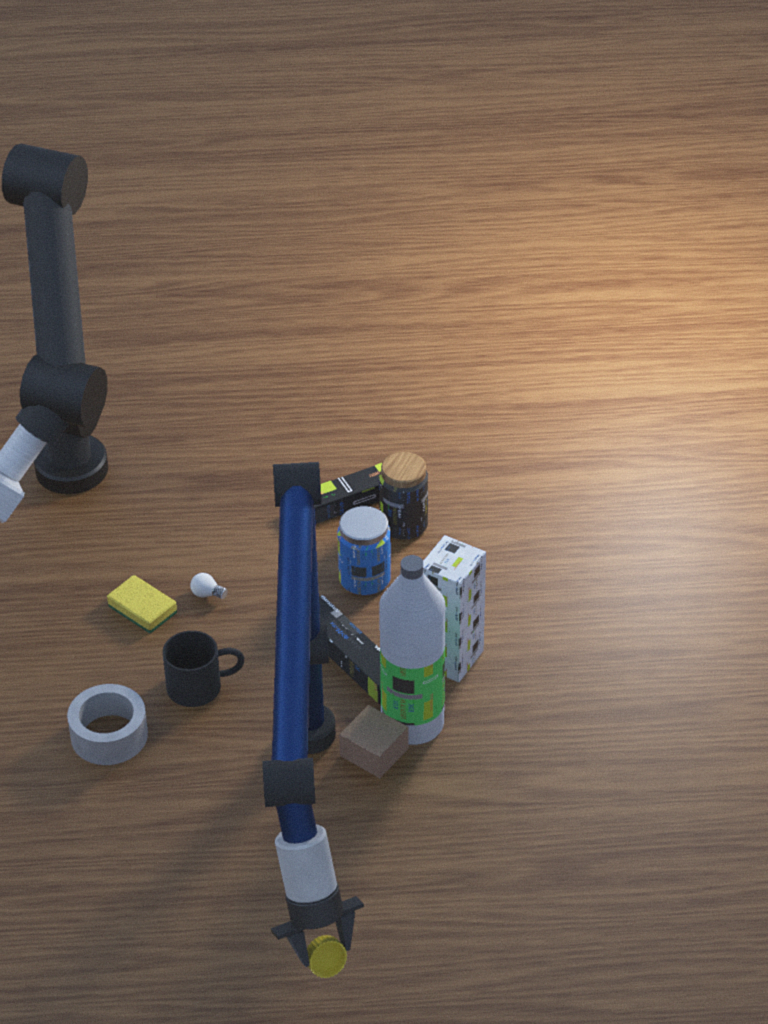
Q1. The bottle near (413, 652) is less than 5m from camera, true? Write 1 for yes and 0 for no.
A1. 1

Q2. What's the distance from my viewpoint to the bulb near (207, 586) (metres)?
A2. ~3.45m

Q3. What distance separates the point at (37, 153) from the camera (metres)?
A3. ~3.31m

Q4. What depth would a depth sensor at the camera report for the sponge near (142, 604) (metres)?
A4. ~3.43m

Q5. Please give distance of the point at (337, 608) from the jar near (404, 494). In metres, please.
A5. ~0.20m

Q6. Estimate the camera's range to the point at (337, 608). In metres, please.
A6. ~3.45m

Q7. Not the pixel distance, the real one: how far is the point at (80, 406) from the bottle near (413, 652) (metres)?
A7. ~0.57m

